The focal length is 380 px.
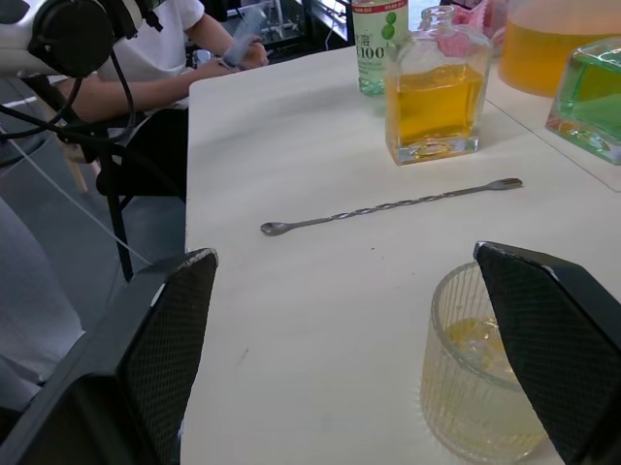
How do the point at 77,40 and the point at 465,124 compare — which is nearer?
the point at 77,40

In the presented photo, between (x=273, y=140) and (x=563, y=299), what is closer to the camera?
(x=563, y=299)

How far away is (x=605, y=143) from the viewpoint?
0.37 m

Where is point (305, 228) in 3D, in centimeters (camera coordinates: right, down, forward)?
(-0.2, 0.2, 35.8)

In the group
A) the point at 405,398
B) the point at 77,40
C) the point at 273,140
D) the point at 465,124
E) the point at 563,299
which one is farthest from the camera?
the point at 273,140

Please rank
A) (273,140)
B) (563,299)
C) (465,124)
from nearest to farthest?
(563,299) → (465,124) → (273,140)

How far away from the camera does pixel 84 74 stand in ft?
1.13

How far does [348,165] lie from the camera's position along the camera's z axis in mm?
425

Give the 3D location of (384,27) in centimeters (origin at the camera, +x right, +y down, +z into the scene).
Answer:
(8.7, -22.3, 42.5)

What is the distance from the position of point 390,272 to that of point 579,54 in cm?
29.7

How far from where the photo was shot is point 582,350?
64mm

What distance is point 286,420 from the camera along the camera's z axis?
231 millimetres

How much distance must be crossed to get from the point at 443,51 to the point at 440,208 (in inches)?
5.83

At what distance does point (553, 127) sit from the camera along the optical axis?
0.42 metres

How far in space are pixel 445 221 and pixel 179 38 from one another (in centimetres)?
103.8

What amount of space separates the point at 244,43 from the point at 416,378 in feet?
2.88

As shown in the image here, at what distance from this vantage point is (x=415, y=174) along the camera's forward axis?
0.40 m

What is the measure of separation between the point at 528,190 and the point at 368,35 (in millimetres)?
247

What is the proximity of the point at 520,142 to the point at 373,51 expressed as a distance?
7.77 inches

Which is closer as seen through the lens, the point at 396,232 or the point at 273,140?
the point at 396,232

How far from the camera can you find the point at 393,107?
38.8cm

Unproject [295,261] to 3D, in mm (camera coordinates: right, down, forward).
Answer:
(-10, 30, 328)

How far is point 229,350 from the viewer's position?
0.27 meters
